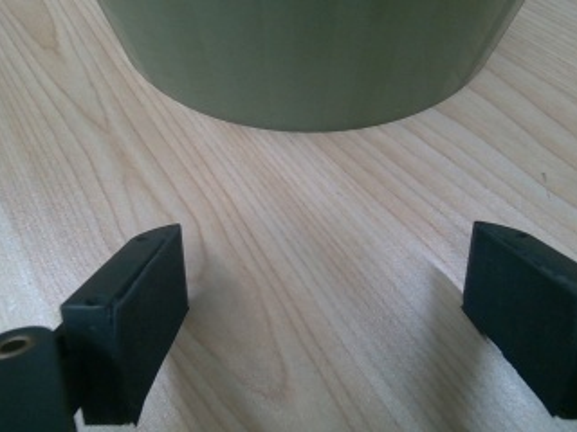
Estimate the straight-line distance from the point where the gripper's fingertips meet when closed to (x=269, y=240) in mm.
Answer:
15

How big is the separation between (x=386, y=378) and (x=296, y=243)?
4.2 centimetres

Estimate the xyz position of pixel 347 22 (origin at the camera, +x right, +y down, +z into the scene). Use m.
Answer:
(0.014, -0.048, 0.096)

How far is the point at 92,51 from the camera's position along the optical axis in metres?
0.15

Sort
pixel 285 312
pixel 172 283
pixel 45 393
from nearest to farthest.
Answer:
pixel 45 393 → pixel 172 283 → pixel 285 312

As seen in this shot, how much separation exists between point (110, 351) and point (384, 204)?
0.279ft

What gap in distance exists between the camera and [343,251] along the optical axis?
11.0cm

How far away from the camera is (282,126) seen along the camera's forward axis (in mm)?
131

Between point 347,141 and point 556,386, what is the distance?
0.291 feet

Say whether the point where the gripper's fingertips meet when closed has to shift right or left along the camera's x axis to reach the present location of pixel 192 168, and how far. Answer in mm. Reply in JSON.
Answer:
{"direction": "left", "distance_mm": 40}

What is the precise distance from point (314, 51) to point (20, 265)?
0.10 m

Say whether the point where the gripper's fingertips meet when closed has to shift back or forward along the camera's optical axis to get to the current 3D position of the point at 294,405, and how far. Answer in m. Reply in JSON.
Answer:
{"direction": "back", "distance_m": 0.022}

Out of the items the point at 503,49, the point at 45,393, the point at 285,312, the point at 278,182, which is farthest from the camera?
the point at 503,49

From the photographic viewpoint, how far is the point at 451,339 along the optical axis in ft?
0.32

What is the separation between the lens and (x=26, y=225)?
115 millimetres

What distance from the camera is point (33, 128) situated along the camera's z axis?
13.4 cm

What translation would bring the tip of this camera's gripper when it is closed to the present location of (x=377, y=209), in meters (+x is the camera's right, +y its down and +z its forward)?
(0.017, -0.008, 0.005)

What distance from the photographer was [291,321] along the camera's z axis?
101 mm

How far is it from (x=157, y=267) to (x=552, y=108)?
0.14m

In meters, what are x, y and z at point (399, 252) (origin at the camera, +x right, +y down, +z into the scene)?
(0.031, 0.010, 0.110)

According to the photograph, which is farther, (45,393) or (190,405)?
(190,405)

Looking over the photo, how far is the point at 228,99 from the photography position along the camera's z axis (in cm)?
12.6

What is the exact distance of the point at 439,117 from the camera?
0.14 m

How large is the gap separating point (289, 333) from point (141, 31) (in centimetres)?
9.8

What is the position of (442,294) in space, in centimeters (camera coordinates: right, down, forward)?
(4.1, 2.1, 10.4)

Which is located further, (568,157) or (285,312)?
(568,157)

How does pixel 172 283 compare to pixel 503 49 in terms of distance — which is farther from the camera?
pixel 503 49
